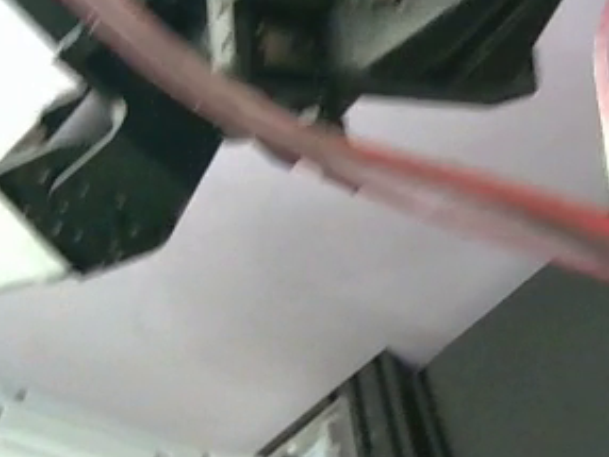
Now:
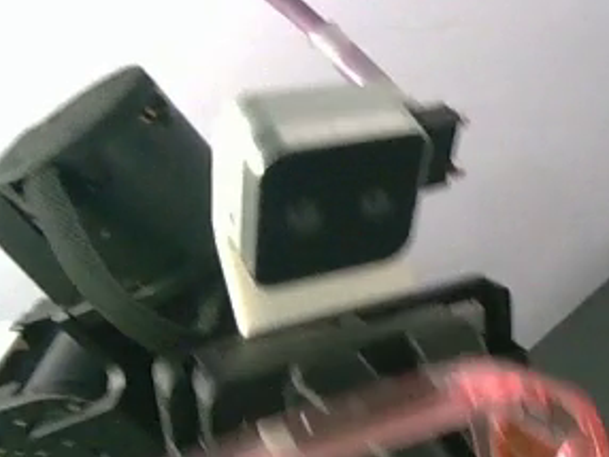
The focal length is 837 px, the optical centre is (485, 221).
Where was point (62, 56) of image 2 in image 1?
out of view
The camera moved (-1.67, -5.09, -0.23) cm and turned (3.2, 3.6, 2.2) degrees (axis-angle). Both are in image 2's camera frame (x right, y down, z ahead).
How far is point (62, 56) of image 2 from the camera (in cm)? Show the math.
In image 1: out of view, so can't triangulate
Depth ~ 63.5 cm
